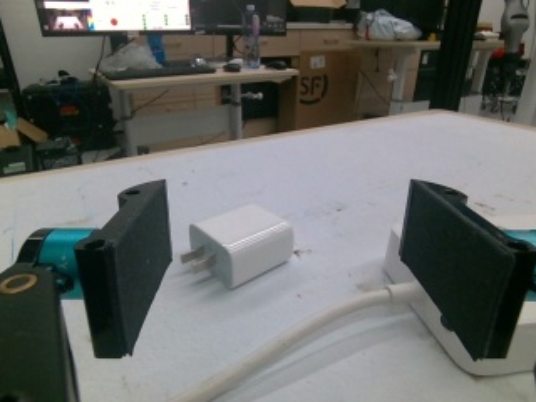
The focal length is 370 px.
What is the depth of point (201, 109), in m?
1.947
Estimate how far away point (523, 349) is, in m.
0.150
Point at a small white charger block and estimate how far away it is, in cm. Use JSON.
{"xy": [243, 238], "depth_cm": 21.0}
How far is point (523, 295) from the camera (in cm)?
7.0
